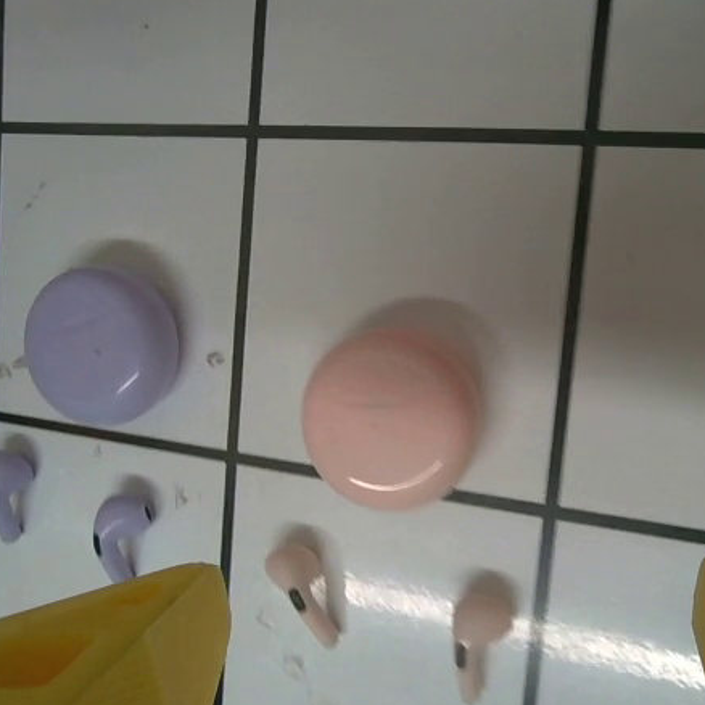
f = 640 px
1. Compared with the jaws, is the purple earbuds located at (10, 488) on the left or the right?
Left, no doubt.
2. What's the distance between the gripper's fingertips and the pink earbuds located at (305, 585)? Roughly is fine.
0.11 m from the fingertips.
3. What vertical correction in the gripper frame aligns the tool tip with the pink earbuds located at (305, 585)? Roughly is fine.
It's 0.07 m down.
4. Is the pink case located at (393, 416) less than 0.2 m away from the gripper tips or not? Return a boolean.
true
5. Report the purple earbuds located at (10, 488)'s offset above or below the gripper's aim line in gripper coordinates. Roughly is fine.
Shift 0.06 m down.
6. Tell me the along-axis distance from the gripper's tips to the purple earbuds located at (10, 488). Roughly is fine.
Close to 0.10 m.
